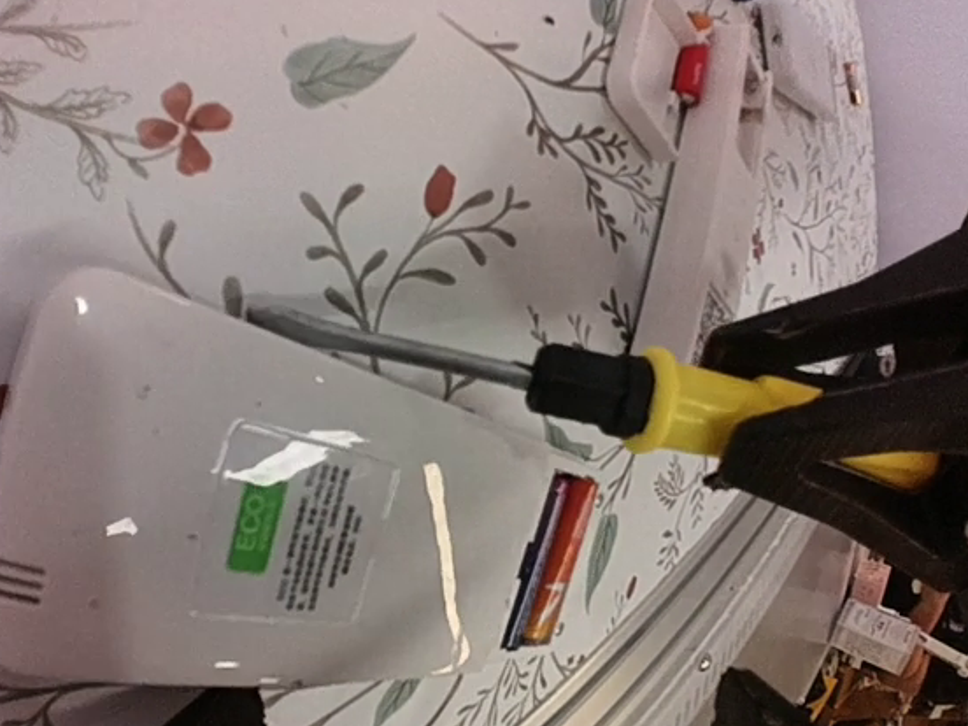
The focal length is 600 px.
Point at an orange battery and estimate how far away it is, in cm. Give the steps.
Position in the image: (581, 498)
Edges: (535, 645), (586, 479)
Span in the image = √((586 - 535)² + (645 - 479)²) = 174 px
Physical span ≈ 4.3 cm
Distance from the camera = focal length · physical span / span in the image = 600 · 4.3 / 174 = 14.8 cm
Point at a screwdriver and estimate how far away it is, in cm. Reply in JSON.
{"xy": [654, 402], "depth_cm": 9.6}
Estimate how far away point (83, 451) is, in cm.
6.1
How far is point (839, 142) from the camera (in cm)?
39.7
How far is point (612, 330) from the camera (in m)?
0.17
